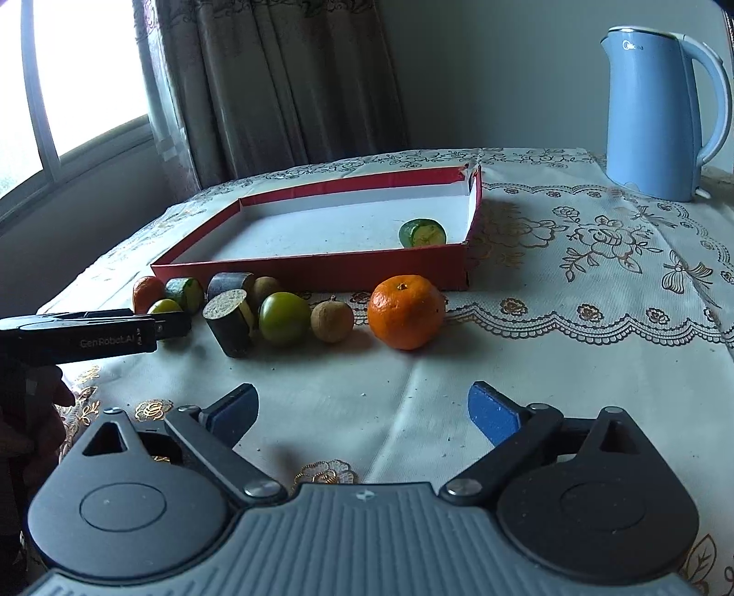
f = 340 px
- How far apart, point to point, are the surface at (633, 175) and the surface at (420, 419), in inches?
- 17 inches
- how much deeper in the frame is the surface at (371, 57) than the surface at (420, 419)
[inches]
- 37 inches
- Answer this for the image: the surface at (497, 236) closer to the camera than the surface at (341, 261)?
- No
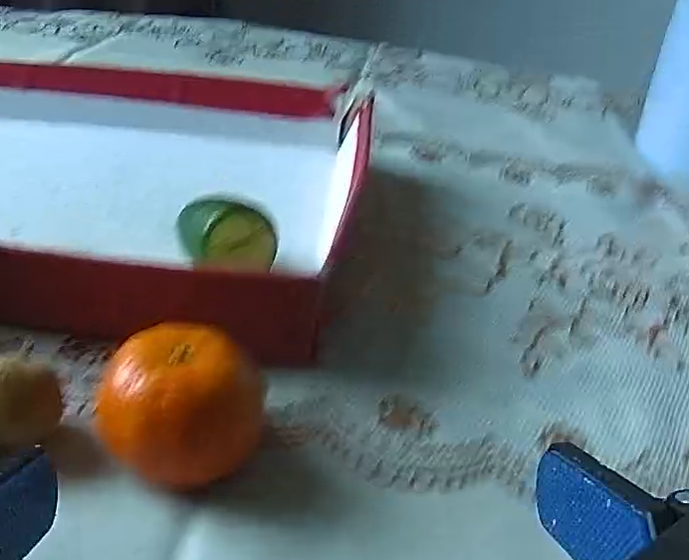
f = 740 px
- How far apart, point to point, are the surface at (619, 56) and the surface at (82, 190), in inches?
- 37 inches
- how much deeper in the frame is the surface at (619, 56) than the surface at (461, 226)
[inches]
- 27 inches
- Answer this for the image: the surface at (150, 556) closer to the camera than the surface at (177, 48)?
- Yes
